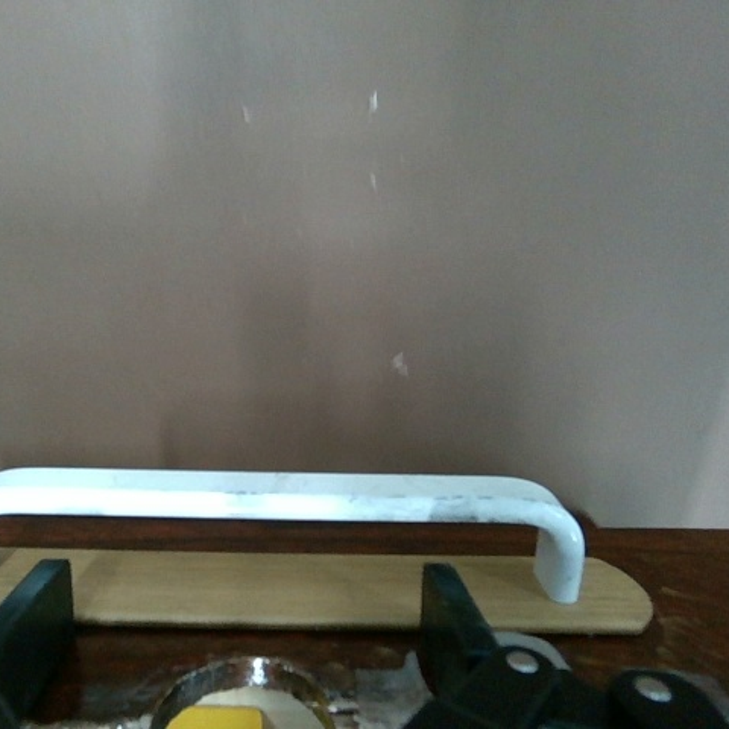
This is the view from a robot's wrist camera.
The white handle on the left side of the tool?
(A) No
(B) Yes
(B)
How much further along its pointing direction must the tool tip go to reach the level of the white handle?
9mm
